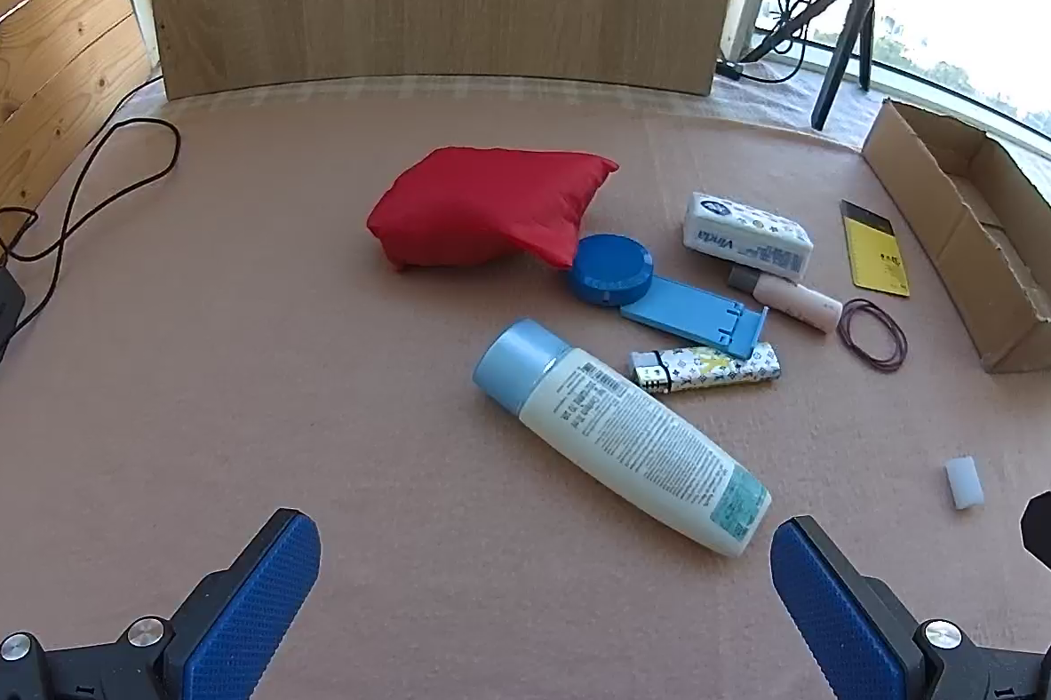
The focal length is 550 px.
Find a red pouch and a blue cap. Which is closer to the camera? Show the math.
Red pouch: at (487, 206), depth ≈ 28.9 cm
Blue cap: at (610, 269), depth ≈ 31.9 cm
Comparison: 28.9 < 31.9
Closer: red pouch
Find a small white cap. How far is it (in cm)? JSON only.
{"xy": [964, 481], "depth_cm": 24.9}
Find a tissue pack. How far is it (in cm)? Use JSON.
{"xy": [749, 237], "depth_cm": 31.8}
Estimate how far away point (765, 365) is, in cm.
29.4
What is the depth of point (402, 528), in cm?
23.0
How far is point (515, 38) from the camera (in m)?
0.461
